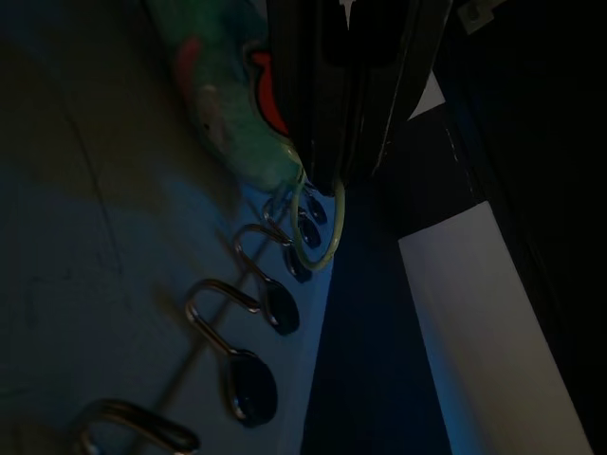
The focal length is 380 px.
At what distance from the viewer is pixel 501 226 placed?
62.7cm

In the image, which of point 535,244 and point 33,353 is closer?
point 33,353

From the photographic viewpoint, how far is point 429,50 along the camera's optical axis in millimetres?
69

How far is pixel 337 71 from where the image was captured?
0.228ft

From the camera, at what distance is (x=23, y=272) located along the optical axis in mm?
82

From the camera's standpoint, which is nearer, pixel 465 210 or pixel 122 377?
pixel 122 377

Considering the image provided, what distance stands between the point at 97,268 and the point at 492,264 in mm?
636

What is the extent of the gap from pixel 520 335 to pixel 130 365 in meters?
0.66

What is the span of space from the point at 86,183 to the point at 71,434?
0.06 meters

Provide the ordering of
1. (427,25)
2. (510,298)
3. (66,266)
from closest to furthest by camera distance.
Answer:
(427,25)
(66,266)
(510,298)

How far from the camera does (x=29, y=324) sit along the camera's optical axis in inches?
3.01

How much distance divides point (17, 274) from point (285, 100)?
7.0 cm

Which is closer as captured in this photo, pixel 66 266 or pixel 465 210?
pixel 66 266

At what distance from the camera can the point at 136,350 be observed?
3.71 inches

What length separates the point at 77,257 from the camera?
9.0 centimetres

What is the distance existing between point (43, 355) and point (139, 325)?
23 mm

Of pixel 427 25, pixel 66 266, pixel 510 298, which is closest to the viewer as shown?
pixel 427 25

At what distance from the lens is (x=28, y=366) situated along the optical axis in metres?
0.07

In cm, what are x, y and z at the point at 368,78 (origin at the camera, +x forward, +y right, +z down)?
(7.0, 1.1, -2.9)

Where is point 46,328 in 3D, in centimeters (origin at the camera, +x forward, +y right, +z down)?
(7.9, -5.5, 2.0)

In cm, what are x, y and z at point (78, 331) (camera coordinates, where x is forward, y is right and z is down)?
(8.5, -5.2, 2.2)

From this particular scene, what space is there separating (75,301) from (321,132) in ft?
0.22

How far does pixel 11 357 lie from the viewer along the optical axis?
0.243ft
